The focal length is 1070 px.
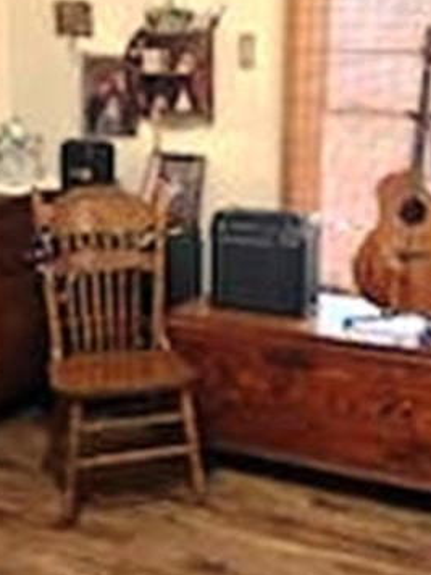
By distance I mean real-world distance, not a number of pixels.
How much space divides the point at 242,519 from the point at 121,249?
3.10ft

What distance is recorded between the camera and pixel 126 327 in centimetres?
357

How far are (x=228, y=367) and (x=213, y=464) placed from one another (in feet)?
1.15

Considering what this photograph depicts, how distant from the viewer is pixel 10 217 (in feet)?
12.3

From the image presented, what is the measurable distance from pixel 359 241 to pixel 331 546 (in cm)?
112

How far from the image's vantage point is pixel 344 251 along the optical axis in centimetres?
376

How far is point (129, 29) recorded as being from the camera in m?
3.98

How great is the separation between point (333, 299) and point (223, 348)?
474 mm

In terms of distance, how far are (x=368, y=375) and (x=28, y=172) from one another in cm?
164

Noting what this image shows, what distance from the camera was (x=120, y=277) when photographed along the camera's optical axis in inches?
139

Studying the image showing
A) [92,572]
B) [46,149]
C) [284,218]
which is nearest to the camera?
[92,572]

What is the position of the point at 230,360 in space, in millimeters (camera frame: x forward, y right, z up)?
(3451, 48, -233)

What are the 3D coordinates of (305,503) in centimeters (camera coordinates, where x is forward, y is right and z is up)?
(330, 28, -65)

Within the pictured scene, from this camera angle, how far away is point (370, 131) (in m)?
3.66

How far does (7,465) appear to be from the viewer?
3.60 metres

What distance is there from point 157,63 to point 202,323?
1.04 meters

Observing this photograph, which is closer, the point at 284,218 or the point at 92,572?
the point at 92,572

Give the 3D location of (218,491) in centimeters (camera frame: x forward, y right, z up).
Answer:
(338, 1, -63)

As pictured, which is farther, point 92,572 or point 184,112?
point 184,112

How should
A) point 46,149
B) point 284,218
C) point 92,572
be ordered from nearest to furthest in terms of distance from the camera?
point 92,572
point 284,218
point 46,149

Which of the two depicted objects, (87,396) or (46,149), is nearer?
(87,396)

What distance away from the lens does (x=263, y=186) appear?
3863 mm

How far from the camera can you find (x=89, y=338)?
353cm
